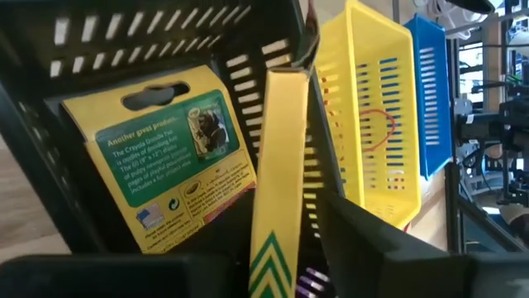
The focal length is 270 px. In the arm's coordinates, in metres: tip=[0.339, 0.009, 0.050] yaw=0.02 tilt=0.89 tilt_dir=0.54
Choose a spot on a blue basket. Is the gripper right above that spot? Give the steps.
Blue basket: pixel (426, 32)
Spot straight below the gripper: (235, 192)
Gap right in the image ≈ 0.245 m
Gap up in the image ≈ 0.160 m
Image right, in the arm's axes = (cos(yaw), sin(yaw)) = (cos(0.02), sin(0.02)) = (1.000, 0.020)
Image up, in the arm's axes = (-sin(yaw), cos(yaw)) = (-0.020, 1.000)
Move = gap right × image right + gap up × image up = 0.245 × (1.000, 0.020) + 0.160 × (-0.020, 1.000) = (0.242, 0.165) m
Target = tip + move = (0.339, 0.009) + (0.242, 0.165) = (0.581, 0.174) m
Distance to move = √(0.242² + 0.165²) = 0.293 m
Lined up (within 0.02 m)? 0.293 ≥ 0.02, so no
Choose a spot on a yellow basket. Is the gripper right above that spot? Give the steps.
Yellow basket: pixel (364, 59)
Spot straight below the gripper: (235, 192)
Gap right in the image ≈ 0.144 m
Gap up in the image ≈ 0.107 m
Image right, in the arm's axes = (cos(yaw), sin(yaw)) = (cos(0.02), sin(0.02)) = (1.000, 0.020)
Image up, in the arm's axes = (-sin(yaw), cos(yaw)) = (-0.020, 1.000)
Move = gap right × image right + gap up × image up = 0.144 × (1.000, 0.020) + 0.107 × (-0.020, 1.000) = (0.142, 0.110) m
Target = tip + move = (0.339, 0.009) + (0.142, 0.110) = (0.481, 0.119) m
Distance to move = √(0.142² + 0.110²) = 0.180 m
Lined up (within 0.02 m)? 0.180 ≥ 0.02, so no
